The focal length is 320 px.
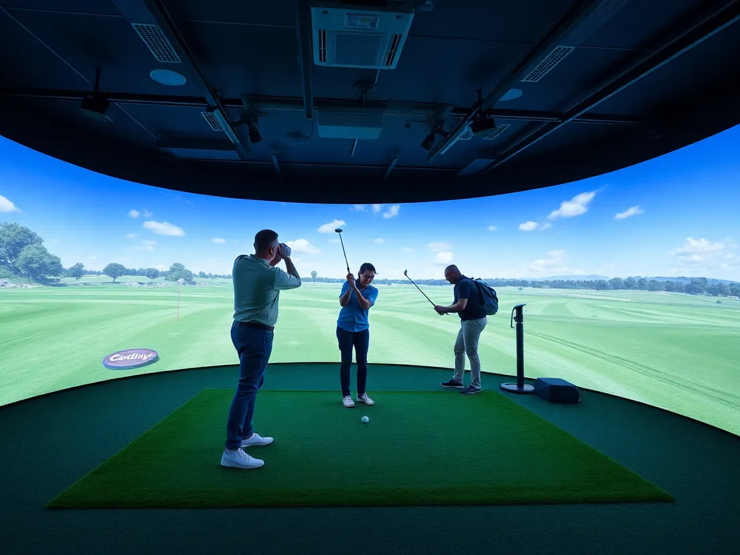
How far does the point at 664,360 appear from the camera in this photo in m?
8.77

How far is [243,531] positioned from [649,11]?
161 inches

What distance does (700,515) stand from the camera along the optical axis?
1.81m

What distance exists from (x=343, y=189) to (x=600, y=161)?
11.6 feet

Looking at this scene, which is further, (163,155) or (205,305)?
(205,305)

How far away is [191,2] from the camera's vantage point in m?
2.15

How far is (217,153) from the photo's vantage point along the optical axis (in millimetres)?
4094

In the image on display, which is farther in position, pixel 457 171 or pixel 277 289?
pixel 457 171

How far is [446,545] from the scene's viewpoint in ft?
5.00

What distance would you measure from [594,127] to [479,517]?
4.21m

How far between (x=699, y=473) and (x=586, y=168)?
11.5 ft

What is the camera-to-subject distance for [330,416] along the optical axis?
124 inches

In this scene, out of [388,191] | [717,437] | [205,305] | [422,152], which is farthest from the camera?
[205,305]

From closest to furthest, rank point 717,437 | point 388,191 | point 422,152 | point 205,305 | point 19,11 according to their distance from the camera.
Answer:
point 19,11 < point 717,437 < point 422,152 < point 388,191 < point 205,305

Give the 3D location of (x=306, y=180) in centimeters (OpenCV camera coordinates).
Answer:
(-105, -158, 514)

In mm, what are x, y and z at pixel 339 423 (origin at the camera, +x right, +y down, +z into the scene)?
(-295, 1375, 2964)

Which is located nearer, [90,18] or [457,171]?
[90,18]

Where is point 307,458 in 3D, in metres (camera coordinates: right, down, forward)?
(-0.46, 1.34, 2.32)

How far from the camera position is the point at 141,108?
3.35 meters

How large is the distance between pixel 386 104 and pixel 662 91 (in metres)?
2.63

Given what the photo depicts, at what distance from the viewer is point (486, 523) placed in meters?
1.69

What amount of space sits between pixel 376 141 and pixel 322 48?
182 cm

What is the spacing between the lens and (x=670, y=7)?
2.21m
